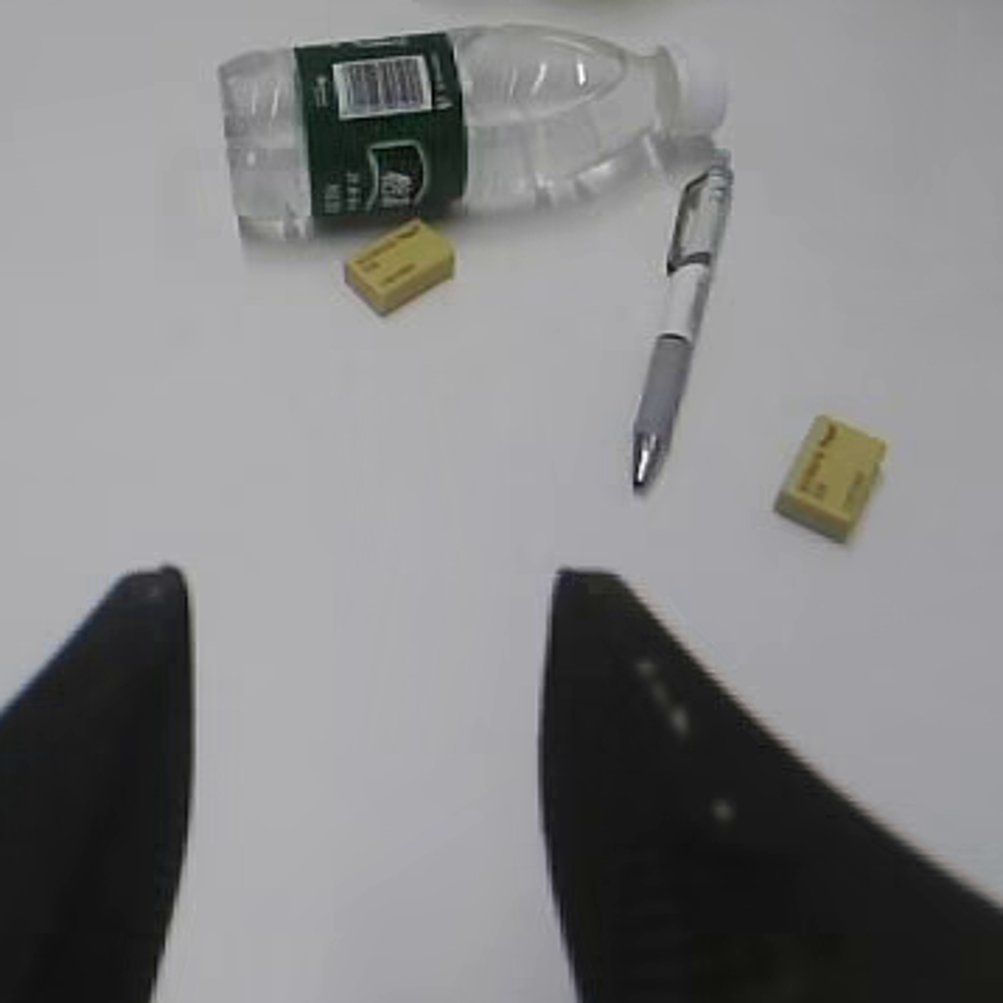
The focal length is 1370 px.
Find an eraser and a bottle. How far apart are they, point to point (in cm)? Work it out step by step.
Eraser: at (410, 259), depth ≈ 46.1 cm
Bottle: at (466, 119), depth ≈ 45.5 cm
Gap in the image plane ≈ 5.0 cm
Depth gap = 46.1 - 45.5 = 0.6 cm
Distance = sqrt(gap in the image plane^2 + depth gap^2) = sqrt(5.0^2 + 0.6^2) = 5.0 cm
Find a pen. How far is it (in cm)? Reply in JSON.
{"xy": [704, 208], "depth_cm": 47.1}
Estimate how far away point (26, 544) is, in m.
0.41
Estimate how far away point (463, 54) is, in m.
0.47
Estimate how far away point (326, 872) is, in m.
0.34
